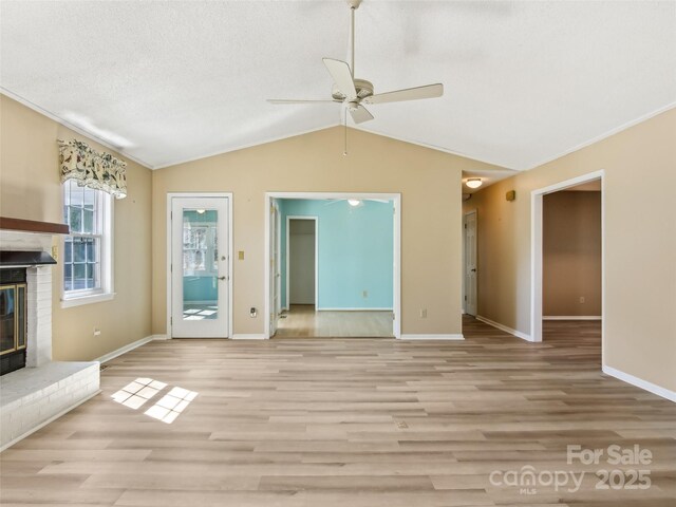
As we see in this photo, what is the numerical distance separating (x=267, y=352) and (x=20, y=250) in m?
2.78

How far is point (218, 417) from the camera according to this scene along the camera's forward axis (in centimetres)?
272

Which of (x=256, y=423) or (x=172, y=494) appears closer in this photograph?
(x=172, y=494)

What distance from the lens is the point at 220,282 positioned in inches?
211

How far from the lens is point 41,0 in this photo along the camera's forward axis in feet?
6.97

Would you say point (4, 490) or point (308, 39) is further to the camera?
point (308, 39)

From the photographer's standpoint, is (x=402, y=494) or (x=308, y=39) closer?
(x=402, y=494)

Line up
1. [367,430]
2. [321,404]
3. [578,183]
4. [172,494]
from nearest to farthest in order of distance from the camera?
[172,494]
[367,430]
[321,404]
[578,183]

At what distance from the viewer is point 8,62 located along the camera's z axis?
102 inches

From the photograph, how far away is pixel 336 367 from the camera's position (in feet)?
13.1

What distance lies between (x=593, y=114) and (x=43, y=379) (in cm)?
553

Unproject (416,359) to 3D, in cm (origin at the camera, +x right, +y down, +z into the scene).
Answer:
(98, 132, 430)

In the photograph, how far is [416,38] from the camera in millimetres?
2934

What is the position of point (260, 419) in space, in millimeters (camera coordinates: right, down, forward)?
(-602, 1289, 2688)

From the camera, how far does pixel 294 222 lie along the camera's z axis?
9.07 metres

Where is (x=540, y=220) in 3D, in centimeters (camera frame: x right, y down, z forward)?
(305, -50, 523)

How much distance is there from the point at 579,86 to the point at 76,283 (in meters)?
5.53

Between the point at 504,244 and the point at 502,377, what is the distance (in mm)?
3057

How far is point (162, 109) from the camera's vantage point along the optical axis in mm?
3713

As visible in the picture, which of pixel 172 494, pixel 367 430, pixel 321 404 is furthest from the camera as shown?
pixel 321 404

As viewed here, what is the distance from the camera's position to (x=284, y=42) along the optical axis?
3.05 meters

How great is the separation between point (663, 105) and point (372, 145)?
3.34m

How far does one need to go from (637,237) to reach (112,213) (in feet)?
19.3
